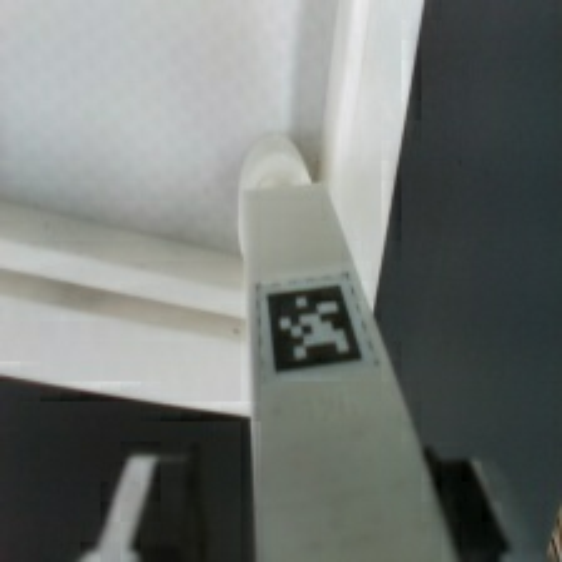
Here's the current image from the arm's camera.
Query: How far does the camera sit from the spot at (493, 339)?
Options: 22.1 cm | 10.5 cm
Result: 22.1 cm
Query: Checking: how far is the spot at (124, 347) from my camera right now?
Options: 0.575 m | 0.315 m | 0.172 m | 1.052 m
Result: 0.172 m
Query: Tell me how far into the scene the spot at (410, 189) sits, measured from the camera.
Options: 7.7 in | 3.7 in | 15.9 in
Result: 7.7 in
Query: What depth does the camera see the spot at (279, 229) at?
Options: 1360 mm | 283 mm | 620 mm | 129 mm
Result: 129 mm
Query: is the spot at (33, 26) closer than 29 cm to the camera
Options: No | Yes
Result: Yes
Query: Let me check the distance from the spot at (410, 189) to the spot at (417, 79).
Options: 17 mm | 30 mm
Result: 30 mm
